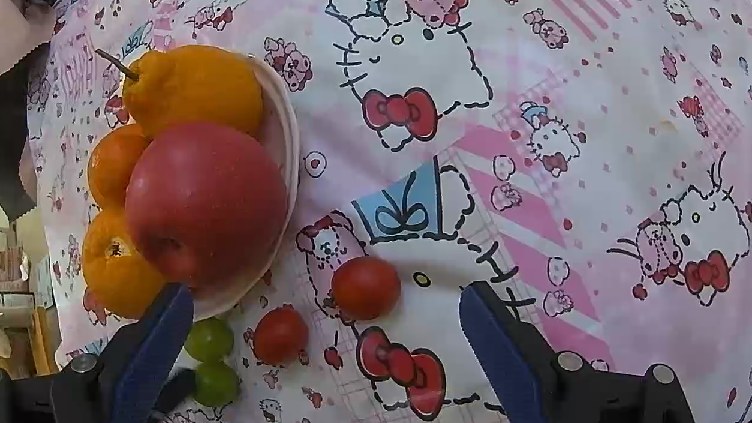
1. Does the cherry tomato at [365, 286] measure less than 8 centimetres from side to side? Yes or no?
Yes.
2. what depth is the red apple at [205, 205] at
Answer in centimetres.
15.2 centimetres.
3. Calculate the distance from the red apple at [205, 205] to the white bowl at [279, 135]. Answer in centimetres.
8.8 centimetres.
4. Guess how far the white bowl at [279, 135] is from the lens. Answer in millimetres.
227 millimetres.
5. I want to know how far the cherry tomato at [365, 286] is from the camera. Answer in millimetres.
173 millimetres.
